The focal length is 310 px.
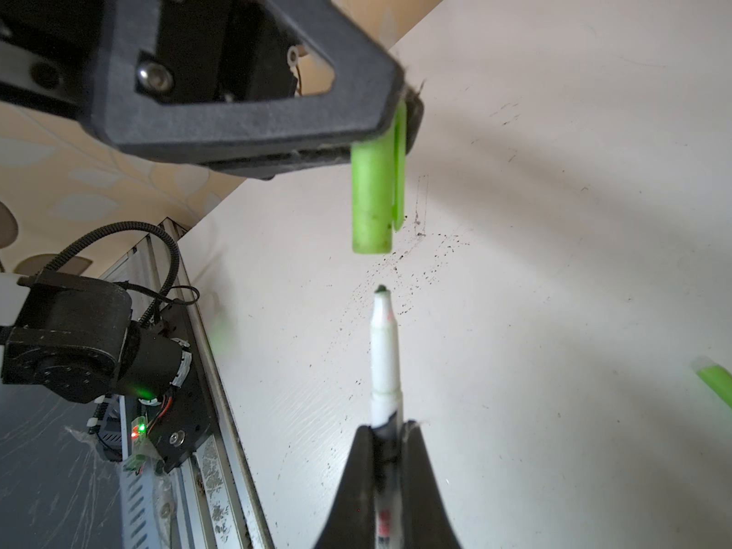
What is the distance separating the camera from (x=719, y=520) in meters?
0.16

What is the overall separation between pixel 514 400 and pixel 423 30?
589 mm

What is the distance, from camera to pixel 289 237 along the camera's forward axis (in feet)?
1.38

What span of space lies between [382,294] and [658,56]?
0.44 metres

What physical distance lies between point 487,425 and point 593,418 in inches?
2.72

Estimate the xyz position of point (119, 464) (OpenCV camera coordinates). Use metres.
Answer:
(-0.262, 0.189, 0.350)

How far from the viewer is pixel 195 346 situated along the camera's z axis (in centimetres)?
38.9

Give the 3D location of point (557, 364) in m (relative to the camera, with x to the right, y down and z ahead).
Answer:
(0.143, 0.063, 0.223)

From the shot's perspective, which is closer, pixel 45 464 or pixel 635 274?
pixel 635 274

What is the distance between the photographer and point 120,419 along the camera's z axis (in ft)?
1.19

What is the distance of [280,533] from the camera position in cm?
25.5

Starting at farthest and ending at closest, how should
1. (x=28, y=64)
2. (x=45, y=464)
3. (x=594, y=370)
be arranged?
1. (x=45, y=464)
2. (x=594, y=370)
3. (x=28, y=64)

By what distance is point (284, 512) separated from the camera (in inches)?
10.28

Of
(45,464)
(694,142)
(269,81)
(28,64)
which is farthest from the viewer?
(45,464)

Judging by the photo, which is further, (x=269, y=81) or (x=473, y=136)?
(x=473, y=136)

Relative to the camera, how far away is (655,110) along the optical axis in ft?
0.92

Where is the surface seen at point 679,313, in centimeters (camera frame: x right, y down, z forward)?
(22.2, 2.6, 20.3)

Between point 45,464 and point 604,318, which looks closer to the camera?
point 604,318

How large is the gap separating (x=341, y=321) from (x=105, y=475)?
11.71 inches

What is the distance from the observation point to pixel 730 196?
0.22 metres

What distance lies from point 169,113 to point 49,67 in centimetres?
3.5

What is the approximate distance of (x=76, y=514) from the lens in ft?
1.13

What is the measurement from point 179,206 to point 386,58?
0.63 metres
